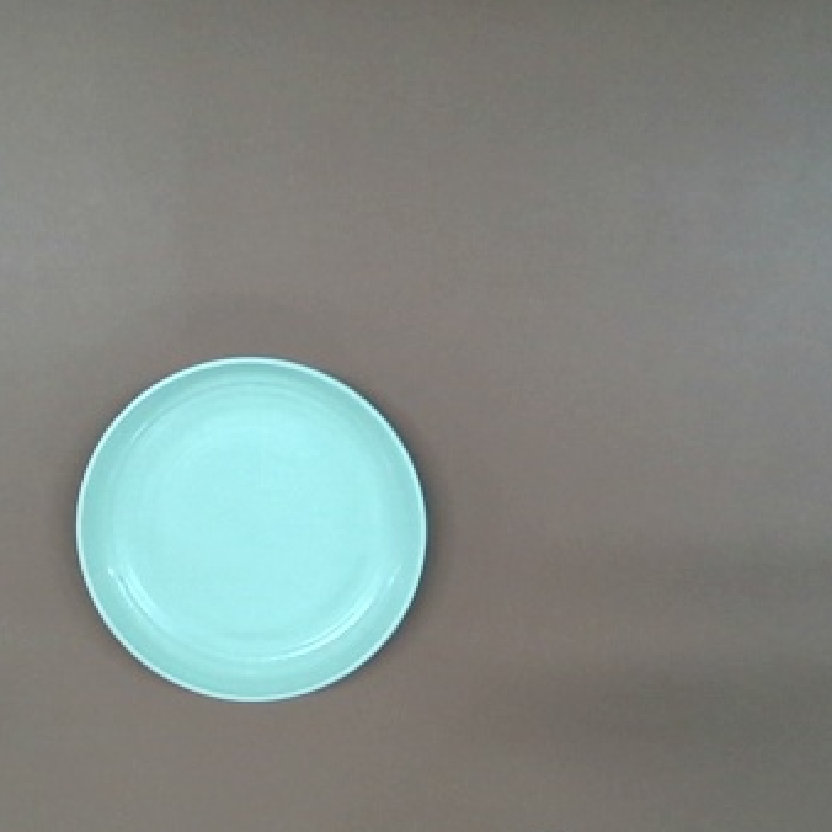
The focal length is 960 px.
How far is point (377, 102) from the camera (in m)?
0.520
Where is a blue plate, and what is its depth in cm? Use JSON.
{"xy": [252, 505], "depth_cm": 55.6}
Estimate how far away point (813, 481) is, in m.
0.547
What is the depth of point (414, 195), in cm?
52.8
